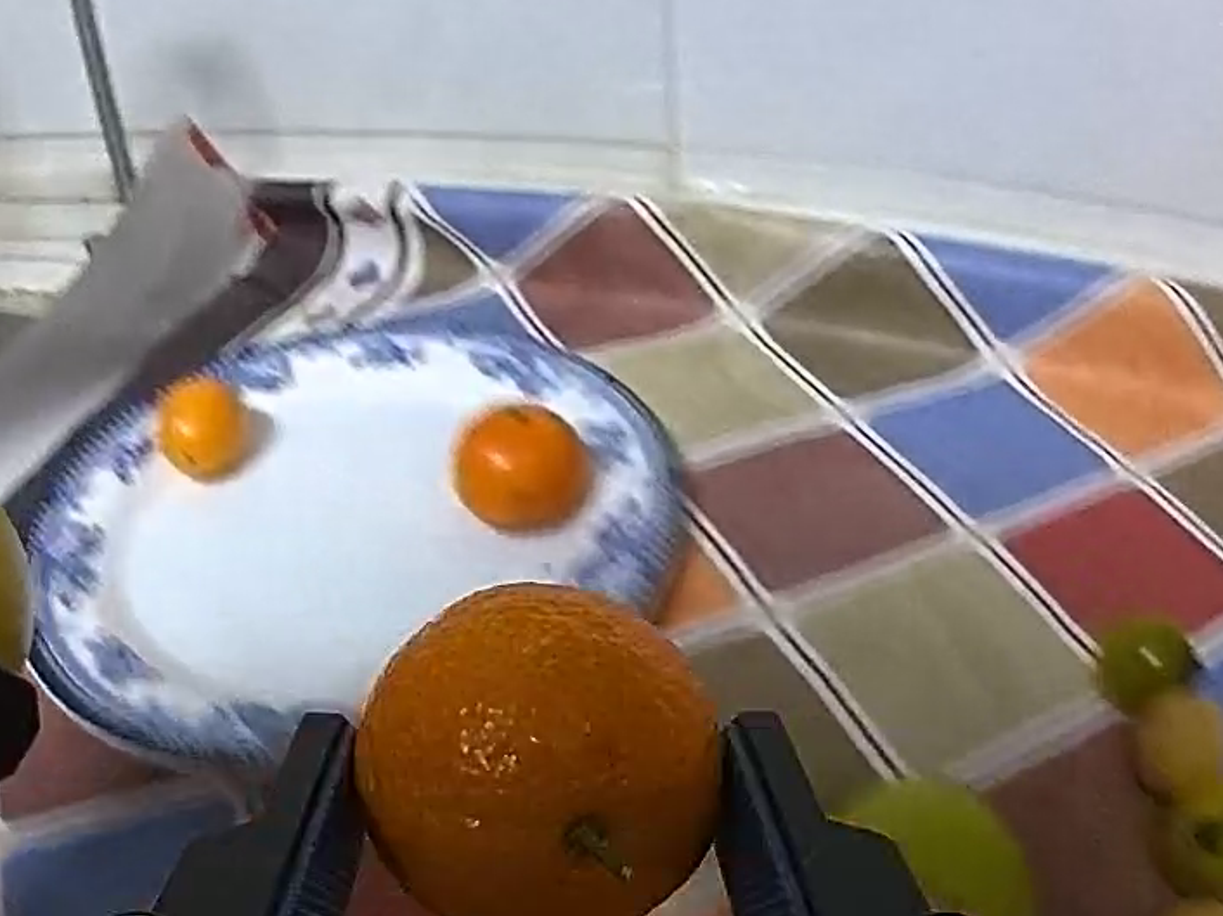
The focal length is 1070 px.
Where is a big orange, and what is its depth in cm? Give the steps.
Position in the image: (537, 764)
Endpoints: (354, 765), (719, 765)
Span in the image = 719 - 354 = 365 px
Real span: about 3.8 cm
Distance from the camera = focal length * real span / span in the image = 1070 * 3.8 / 365 = 11.1 cm
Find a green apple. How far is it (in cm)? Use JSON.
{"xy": [948, 847], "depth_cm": 18.5}
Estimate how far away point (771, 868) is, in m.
0.089
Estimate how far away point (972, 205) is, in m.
0.396
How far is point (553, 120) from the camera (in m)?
0.450
